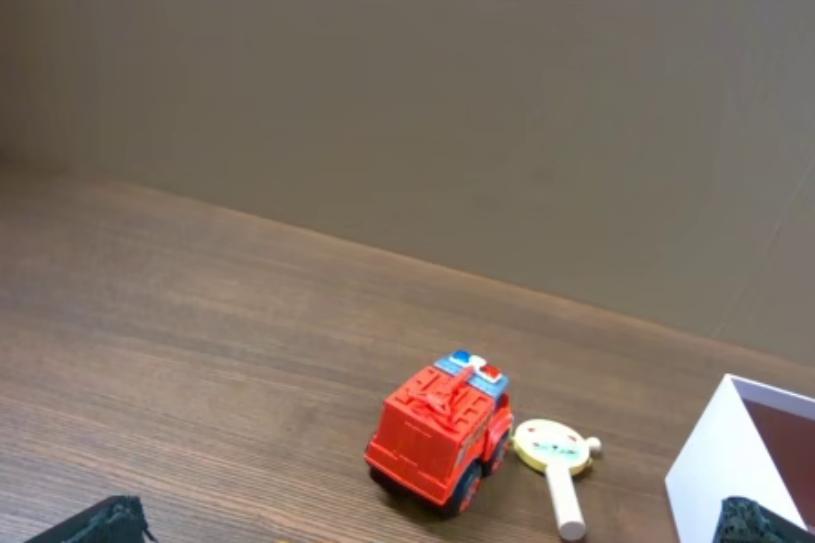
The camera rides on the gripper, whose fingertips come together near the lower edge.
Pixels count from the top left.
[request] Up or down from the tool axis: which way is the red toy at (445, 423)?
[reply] down
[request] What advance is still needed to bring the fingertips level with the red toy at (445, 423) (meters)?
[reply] approx. 0.172 meters
